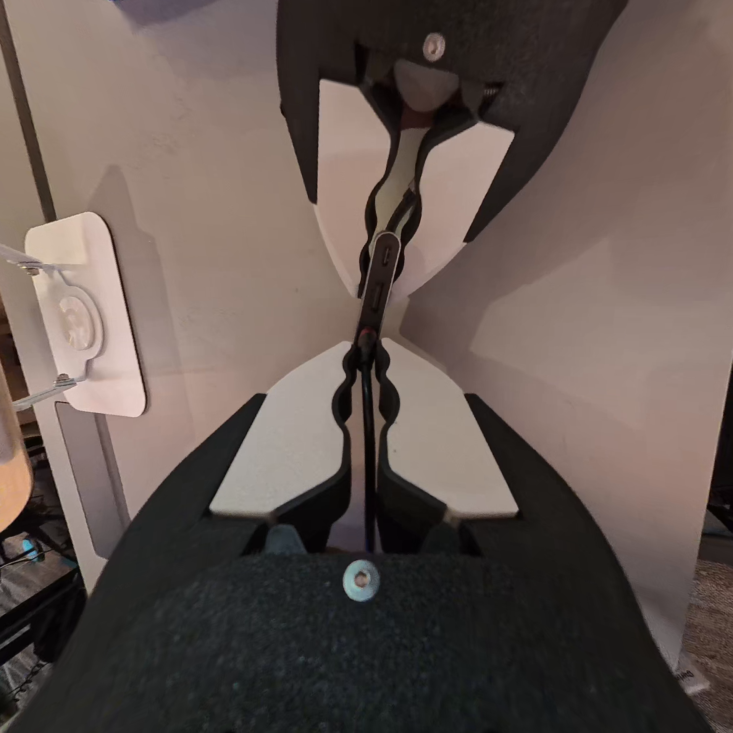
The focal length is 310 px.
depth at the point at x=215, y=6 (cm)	22.6
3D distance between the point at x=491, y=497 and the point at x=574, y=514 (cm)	1.6
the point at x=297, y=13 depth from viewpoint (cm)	8.7
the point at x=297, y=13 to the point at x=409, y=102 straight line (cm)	4.6
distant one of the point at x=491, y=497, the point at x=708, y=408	point at x=708, y=408
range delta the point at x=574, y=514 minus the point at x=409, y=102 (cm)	-5.3
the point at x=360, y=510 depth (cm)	27.4
